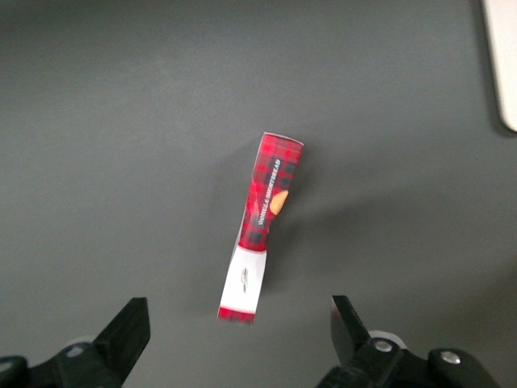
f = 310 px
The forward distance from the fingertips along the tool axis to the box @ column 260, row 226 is 6.4 in.
